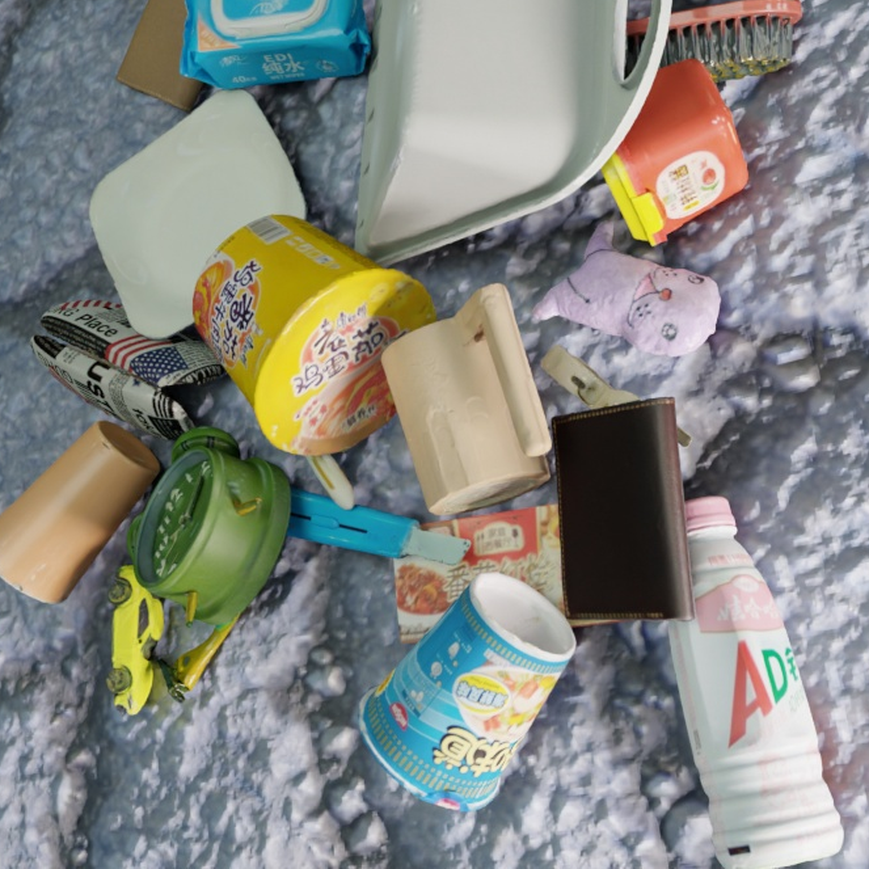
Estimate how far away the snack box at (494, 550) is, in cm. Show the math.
Edges: (394, 588), (562, 557)
Real span ≈ 10.6 cm
Span in the image = √((562 - 394)² + (588 - 557)²) = 171 px
Focal length ≈ 1200 px
Distance from the camera = focal length × real span / span in the image = 1200 × 10.6 / 171 = 74.4 cm
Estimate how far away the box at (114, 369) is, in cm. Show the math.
Edges: (30, 342), (194, 425)
Real span ≈ 13.8 cm
Span in the image = √((194 - 30)² + (425 - 342)²) = 184 px
Distance from the camera = focal length × real span / span in the image = 1200 × 13.8 / 184 = 90.0 cm
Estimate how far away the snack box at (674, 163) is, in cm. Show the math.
Edges: (657, 70), (726, 200)
Real span ≈ 8.8 cm
Span in the image = √((726 - 657)² + (200 - 70)²) = 147 px
Distance from the camera = focal length × real span / span in the image = 1200 × 8.8 / 147 = 71.8 cm
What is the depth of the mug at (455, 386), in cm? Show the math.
Edges: (442, 319), (498, 503)
Real span ≈ 11.7 cm
Span in the image = √((498 - 442)² + (503 - 319)²) = 192 px
Distance from the camera = focal length × real span / span in the image = 1200 × 11.7 / 192 = 73.1 cm
